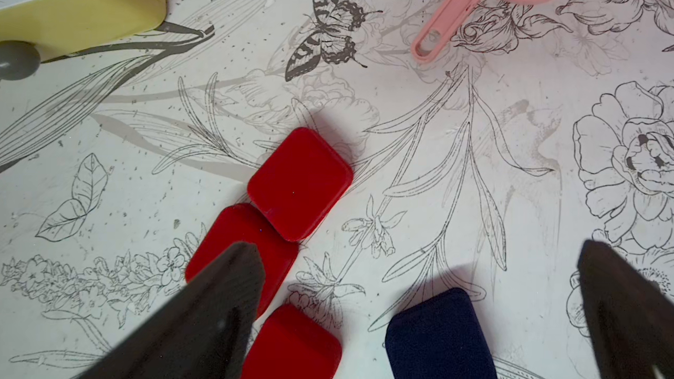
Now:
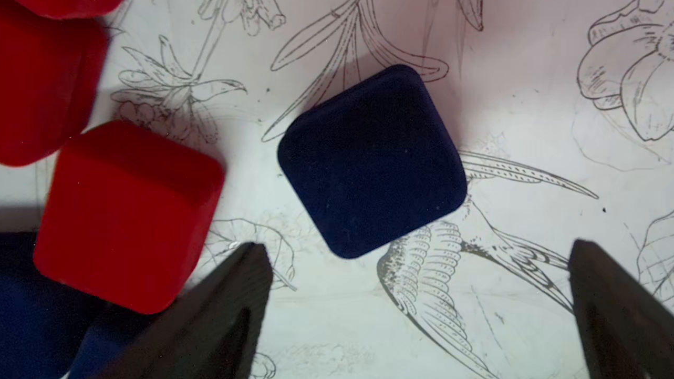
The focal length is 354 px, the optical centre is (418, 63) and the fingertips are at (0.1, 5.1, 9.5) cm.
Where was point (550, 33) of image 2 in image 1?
[546, 277]
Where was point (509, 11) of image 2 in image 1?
[521, 260]
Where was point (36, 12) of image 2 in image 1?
[281, 237]
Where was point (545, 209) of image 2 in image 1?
out of view
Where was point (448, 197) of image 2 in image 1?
out of view
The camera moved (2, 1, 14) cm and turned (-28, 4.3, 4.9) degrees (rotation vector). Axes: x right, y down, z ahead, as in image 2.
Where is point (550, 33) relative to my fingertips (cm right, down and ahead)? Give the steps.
Same point in image 1: (546, 277)
Lens distortion: small
Corrected for the turn = (546, 277) rotated by (28, -4.3, -4.9) degrees = (509, 72)
Shift in x = 509 - 550 = -41 px
Pixels from centre = 509 - 418 = 91 px
Depth = (focal length * move right - pixels from centre * move ahead) / shift = (354 * 2 - 91 * 14) / (-41) = (708 - 1274) / (-41) = -566 / (-41) = 13.8 cm
Right of the camera = (x - centre x) * depth / focal length = (550 - 418) * 13.8 / 354 = 5.1 cm
Down from the camera = (y - centre y) * depth / focal length = (33 - 63) * 13.8 / 354 = -1.2 cm
From the fingertips = (right, down, depth) - fingertips = (5.1, -1.2, 13.8) - (0.1, 5.1, 9.5) = (5.0, -6.3, 4.3) cm
Between the fingers? no
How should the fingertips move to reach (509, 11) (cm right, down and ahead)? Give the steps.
Same point in image 1: (521, 260)
Lens distortion: small, but non-square pixels can throw off triangulation
Estimated depth ≈ 14.0 cm
Right of the camera ≈ 3.6 cm
Down from the camera ≈ -1.9 cm
From the fingertips = (right, down, depth) - fingertips = (3.6, -1.9, 14.0) - (0.1, 5.1, 9.5) = (3.5, -7.0, 4.5) cm
Between the fingers? no
